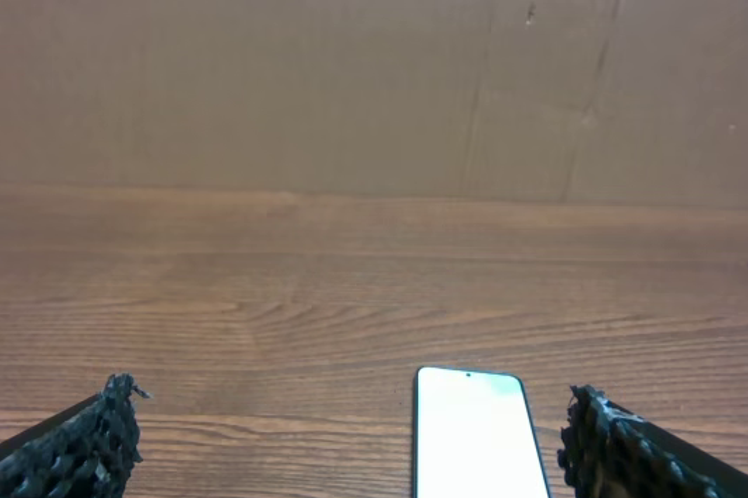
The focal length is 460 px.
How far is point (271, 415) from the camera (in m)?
0.298
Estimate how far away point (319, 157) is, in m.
0.603
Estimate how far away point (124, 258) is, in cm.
45.7
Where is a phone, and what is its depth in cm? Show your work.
Location: (479, 467)
Endpoints: (414, 435), (533, 435)
Size in the image = 533 - 414 = 119 px
Physical size ~ 7.6 cm
Distance = focal length * physical size / size in the image = 460 * 7.6 / 119 = 29.4 cm
